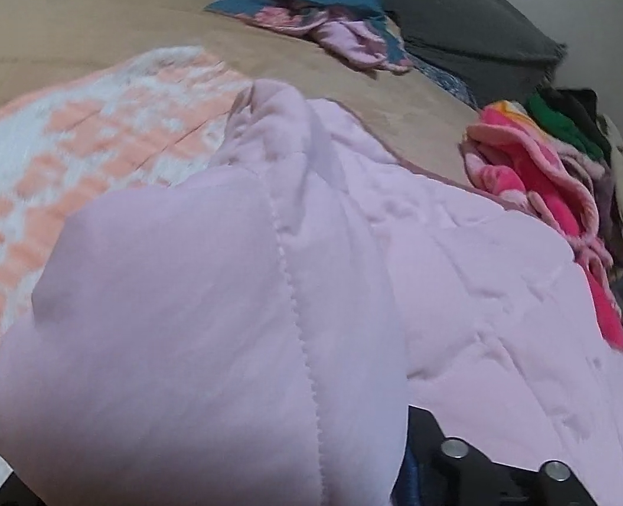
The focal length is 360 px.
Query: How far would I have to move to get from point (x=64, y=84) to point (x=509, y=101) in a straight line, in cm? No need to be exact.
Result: roughly 187 centimetres
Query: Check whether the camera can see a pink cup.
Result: no
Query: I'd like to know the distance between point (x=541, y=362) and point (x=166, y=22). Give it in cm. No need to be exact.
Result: roughly 70 centimetres
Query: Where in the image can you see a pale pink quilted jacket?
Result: (x=499, y=281)
